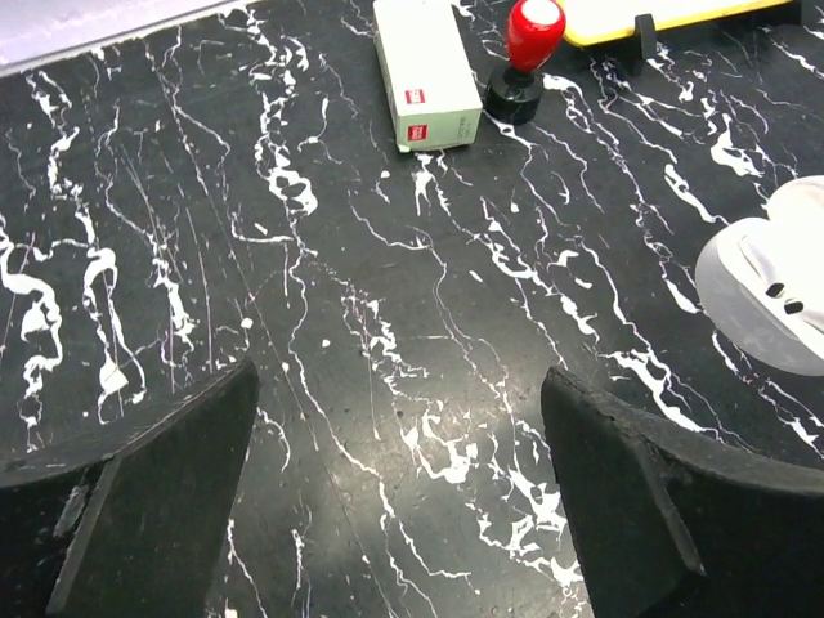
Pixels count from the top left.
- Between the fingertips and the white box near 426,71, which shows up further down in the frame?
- The fingertips are further down in the frame.
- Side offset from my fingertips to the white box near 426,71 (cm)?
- From here, 1.6cm right.
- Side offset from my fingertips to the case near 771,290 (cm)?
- From here, 10.1cm right.
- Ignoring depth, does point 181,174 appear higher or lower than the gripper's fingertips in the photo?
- Point 181,174 is higher in the photo.
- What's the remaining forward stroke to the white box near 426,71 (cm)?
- Around 25.3cm to go.
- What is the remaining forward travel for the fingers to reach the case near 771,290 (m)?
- Around 0.010m to go.
